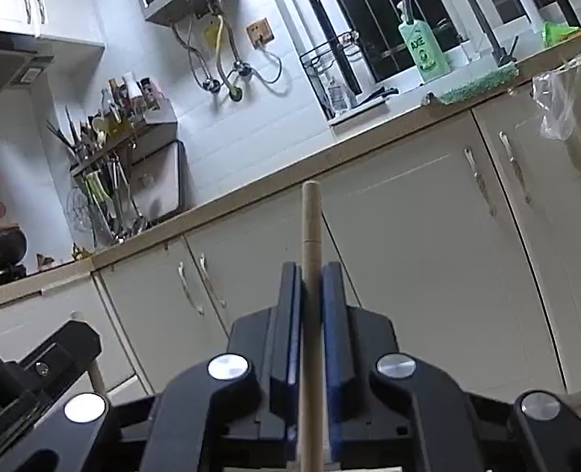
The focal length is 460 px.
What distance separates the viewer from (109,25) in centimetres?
177.4

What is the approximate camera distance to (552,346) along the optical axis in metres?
0.85

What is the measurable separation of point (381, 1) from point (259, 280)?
105.9 cm

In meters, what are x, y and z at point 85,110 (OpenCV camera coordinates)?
(-0.938, -0.540, 1.883)

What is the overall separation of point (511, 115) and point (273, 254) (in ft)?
1.96

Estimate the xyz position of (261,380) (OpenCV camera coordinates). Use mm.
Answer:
(-6, 27, 84)

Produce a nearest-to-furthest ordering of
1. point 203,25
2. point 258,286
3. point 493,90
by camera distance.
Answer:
point 493,90 < point 258,286 < point 203,25

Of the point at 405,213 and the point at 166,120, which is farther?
the point at 166,120

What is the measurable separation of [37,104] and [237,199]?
1.39 m

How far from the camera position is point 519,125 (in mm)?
769

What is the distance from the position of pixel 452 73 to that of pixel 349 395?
145.2 centimetres

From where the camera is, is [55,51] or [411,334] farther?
[55,51]

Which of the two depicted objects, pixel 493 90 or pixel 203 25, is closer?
pixel 493 90

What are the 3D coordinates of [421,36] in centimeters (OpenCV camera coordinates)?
(41.6, -62.6, 131.7)

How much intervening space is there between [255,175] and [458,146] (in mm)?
920

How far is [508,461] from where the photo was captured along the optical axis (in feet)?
0.22

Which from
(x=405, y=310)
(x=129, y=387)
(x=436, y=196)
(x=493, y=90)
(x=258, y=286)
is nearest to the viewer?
(x=493, y=90)

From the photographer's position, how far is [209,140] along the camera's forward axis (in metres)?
1.68

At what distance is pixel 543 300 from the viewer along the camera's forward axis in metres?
0.83

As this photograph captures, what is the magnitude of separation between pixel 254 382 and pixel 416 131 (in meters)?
0.85

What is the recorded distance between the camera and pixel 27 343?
1.03 meters

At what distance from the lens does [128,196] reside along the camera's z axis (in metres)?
1.69

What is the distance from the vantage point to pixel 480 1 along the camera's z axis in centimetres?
129.5
